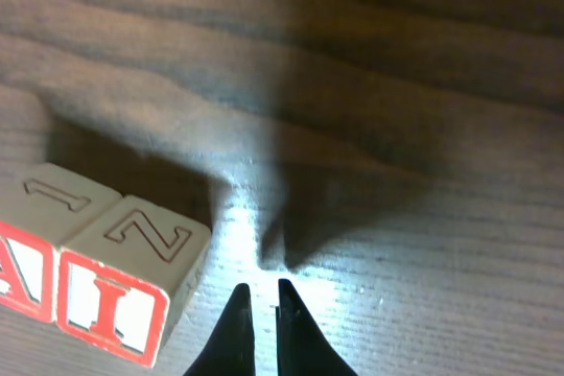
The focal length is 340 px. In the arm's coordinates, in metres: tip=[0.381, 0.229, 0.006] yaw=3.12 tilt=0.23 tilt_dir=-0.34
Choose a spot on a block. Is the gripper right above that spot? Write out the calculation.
Block: pixel (3, 260)
Spot straight below the gripper: (264, 280)
Gap right in the picture ≈ -0.062 m
Gap up in the picture ≈ 0.017 m
Picture right, in the arm's axes = (cos(yaw), sin(yaw)) = (cos(3.12), sin(3.12)) = (-1.000, 0.022)
Picture up, in the arm's axes = (-sin(yaw), cos(yaw)) = (-0.022, -1.000)
Move = gap right × picture right + gap up × picture up = -0.062 × (-1.000, 0.022) + 0.017 × (-0.022, -1.000) = (0.062, -0.018) m
Target = tip + move = (0.381, 0.229) + (0.062, -0.018) = (0.443, 0.211) m
Distance to move = √(0.062² + (-0.018)²) = 0.065 m
Lined up (within 0.02 m)? 0.065 ≥ 0.02, so no
